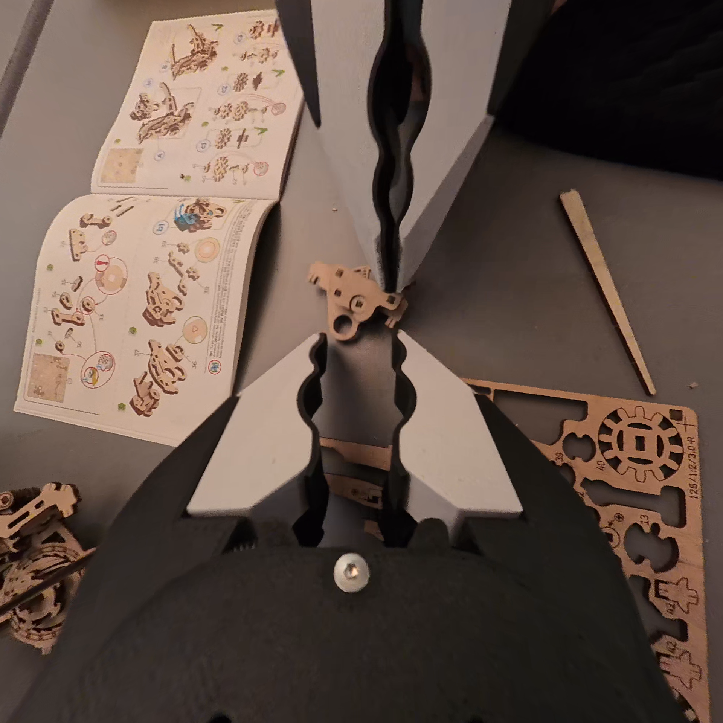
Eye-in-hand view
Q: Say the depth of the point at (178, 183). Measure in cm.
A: 19.8
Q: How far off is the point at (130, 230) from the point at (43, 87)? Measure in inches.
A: 7.8
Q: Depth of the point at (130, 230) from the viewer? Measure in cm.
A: 18.0
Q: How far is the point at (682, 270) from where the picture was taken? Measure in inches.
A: 5.5
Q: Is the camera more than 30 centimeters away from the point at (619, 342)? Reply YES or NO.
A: NO
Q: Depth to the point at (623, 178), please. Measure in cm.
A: 15.3
